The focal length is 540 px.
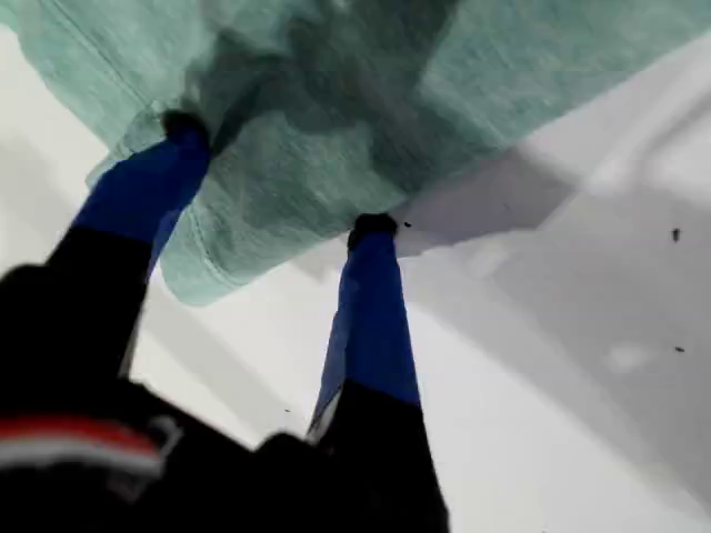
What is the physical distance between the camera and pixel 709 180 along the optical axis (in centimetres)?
10.3
